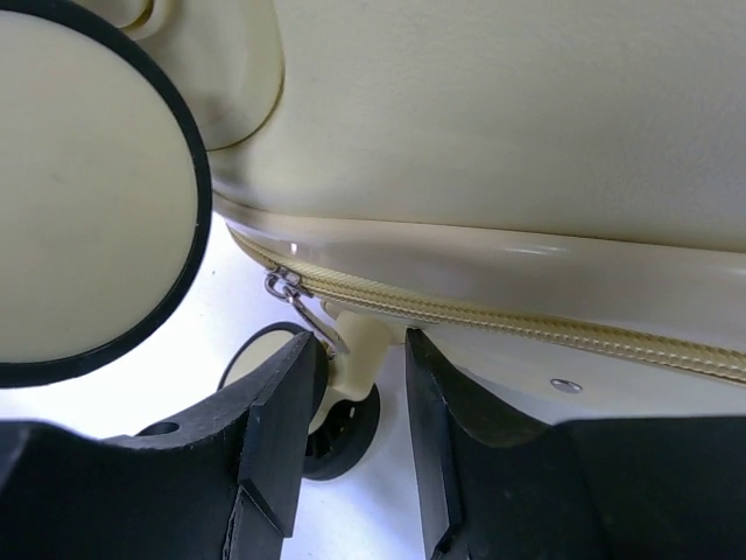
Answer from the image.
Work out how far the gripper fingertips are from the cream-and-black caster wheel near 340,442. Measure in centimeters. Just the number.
5.2

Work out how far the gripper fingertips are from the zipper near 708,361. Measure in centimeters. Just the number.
9.2

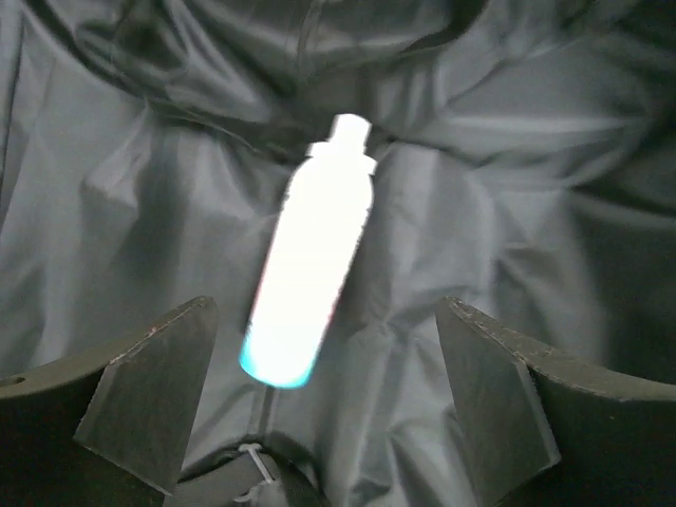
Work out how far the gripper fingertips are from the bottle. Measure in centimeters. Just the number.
9.2

